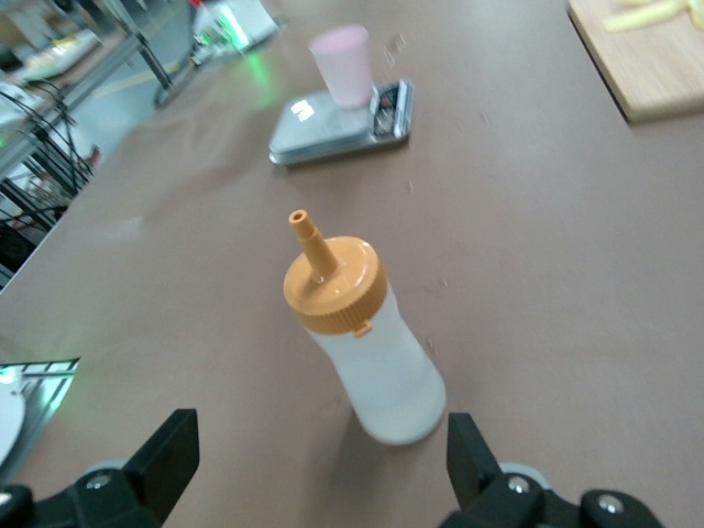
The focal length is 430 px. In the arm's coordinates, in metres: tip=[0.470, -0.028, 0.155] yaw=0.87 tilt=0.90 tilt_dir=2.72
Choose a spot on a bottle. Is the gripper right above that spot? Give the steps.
Bottle: pixel (338, 292)
Going straight down, the gripper lands at: (419, 510)
Error right in the image ≈ 0.004 m
Error up in the image ≈ 0.064 m
Image right, in the arm's axes = (cos(yaw), sin(yaw)) = (cos(0.87), sin(0.87)) = (0.645, 0.764)
Image up, in the arm's axes = (-sin(yaw), cos(yaw)) = (-0.764, 0.645)
Move = error right * image right + error up * image up = 0.004 * (0.645, 0.764) + 0.064 * (-0.764, 0.645) = (-0.046, 0.044) m
Goal = tip + move = (0.470, -0.028) + (-0.046, 0.044) = (0.424, 0.016) m
Distance to move = sqrt((-0.046)^2 + 0.044^2) = 0.064 m
Lined up (within 0.02 m)? 0.064 >= 0.02, so no
